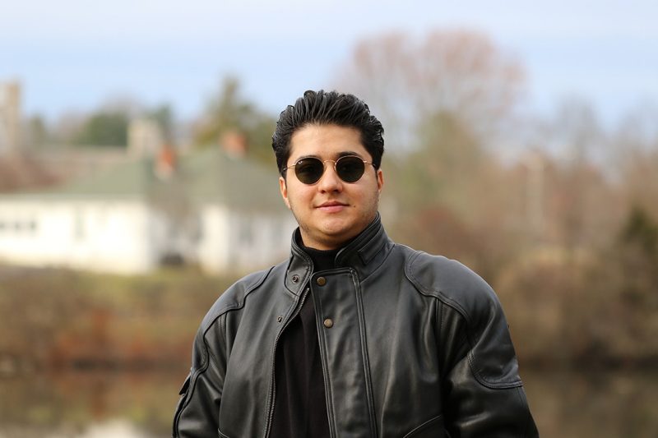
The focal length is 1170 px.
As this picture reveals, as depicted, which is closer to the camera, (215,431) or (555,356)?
(215,431)

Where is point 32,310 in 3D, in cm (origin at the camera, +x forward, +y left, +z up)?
(3744, 945, -291)

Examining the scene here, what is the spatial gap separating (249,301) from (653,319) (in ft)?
119

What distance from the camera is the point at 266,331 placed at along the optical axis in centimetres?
336

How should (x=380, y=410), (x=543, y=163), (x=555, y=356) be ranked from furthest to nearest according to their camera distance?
(x=543, y=163) > (x=555, y=356) > (x=380, y=410)

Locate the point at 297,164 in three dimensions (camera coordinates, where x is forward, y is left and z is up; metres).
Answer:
(3.40, 0.09, 0.16)

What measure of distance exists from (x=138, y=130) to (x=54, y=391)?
155ft

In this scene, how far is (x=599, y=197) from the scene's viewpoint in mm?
51469

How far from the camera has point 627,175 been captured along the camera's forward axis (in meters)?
54.6

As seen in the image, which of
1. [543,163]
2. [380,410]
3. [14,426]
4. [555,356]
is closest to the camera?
[380,410]

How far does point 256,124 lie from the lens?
7112 centimetres

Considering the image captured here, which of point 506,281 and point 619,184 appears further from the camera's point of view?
point 619,184

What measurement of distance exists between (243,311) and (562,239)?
138 ft

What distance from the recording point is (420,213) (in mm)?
42562

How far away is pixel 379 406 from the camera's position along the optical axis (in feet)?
10.2

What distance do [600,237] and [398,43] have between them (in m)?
22.3

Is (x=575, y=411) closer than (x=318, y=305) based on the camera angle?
No

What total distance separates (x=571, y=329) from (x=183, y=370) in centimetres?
1239

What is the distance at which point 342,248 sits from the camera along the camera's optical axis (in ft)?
10.9

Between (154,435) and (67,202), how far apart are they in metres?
28.9

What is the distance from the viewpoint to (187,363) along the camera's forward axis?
36250 mm

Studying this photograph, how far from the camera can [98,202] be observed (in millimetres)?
53250

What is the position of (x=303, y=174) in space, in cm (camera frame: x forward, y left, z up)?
(339, 7, 13)
